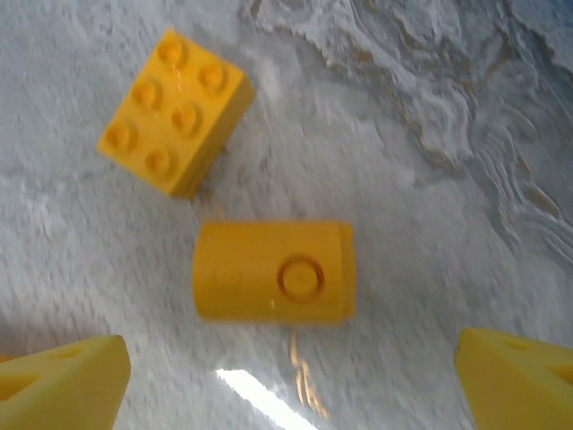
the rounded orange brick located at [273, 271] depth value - 3.9in
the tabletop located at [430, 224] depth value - 4.9in
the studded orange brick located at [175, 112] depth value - 4.4in
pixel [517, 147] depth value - 4.8in
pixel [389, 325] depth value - 4.9in
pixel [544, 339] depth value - 4.7in
